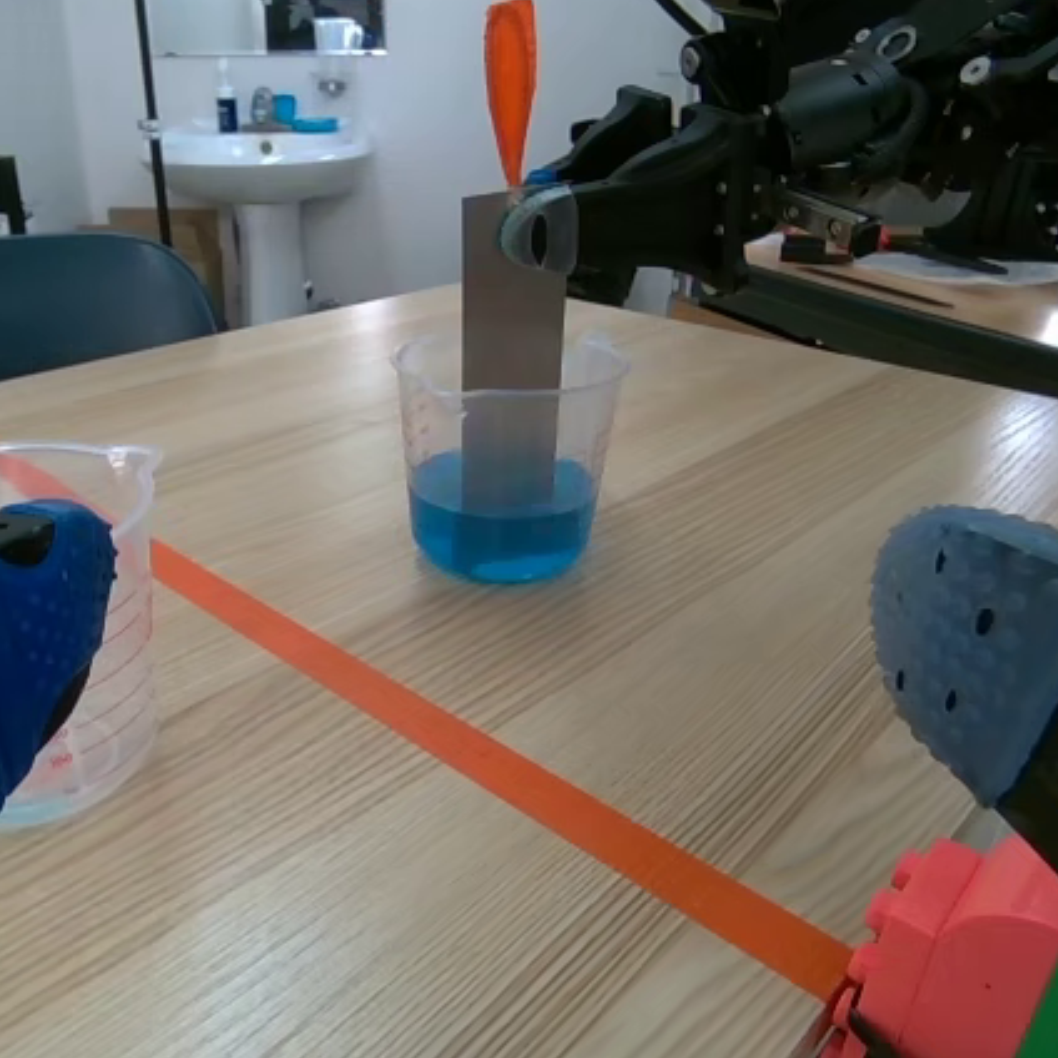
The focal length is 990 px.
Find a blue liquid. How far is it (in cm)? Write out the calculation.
Position in the image: (532, 542)
Opposite edges: (413, 513), (590, 525)
Apparent size = sqrt((590 - 413)^2 + (525 - 513)^2) = 177 px
Physical size ≈ 7.2 cm
Distance from the camera = focal length * physical size / apparent size = 990 * 7.2 / 177 = 40.3 cm
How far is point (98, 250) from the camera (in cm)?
75.0
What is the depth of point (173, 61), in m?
2.468
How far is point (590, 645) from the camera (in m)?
0.366
